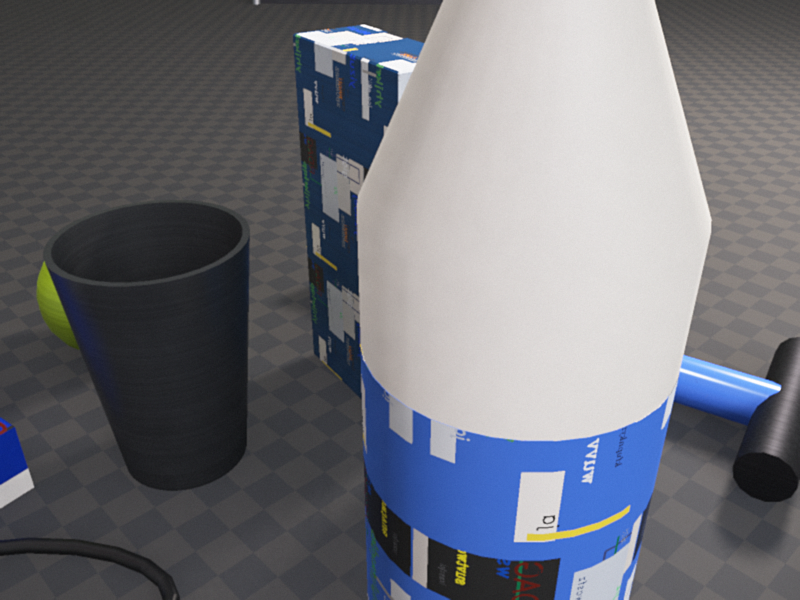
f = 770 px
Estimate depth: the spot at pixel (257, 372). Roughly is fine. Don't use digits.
Forty-three centimetres.
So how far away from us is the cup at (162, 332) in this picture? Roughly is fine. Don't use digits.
Thirty centimetres.
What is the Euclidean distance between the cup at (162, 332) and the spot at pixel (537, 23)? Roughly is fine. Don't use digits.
Twenty-one centimetres.
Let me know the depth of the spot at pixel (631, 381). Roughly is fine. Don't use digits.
Fifteen centimetres.
